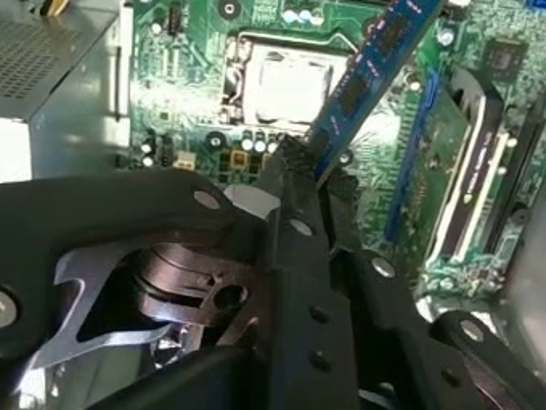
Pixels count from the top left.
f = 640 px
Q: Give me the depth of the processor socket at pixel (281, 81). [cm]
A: Roughly 34.2 centimetres from the viewpoint.
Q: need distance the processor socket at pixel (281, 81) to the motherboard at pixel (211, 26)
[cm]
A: roughly 4.6 centimetres
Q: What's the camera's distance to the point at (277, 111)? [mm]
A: Looks like 349 millimetres.
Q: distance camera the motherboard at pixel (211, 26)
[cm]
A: Approximately 33.5 centimetres.
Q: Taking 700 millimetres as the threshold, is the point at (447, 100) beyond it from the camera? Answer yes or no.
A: No.
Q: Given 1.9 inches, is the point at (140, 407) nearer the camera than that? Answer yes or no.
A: No.
